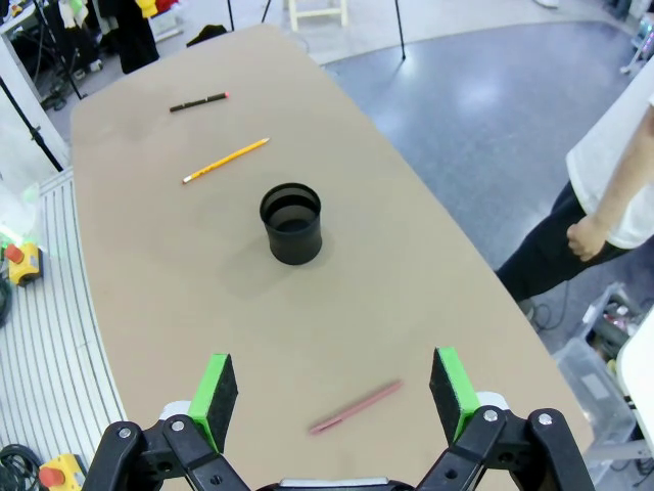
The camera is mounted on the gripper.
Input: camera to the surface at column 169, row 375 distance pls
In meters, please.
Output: 0.484 m
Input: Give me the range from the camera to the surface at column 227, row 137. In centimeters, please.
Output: 68.1 cm
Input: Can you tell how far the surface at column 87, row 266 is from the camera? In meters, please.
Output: 0.560 m
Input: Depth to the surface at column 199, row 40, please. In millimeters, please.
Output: 1992 mm
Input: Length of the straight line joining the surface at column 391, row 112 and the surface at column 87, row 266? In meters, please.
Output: 1.882 m
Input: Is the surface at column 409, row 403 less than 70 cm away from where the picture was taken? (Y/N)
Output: Y
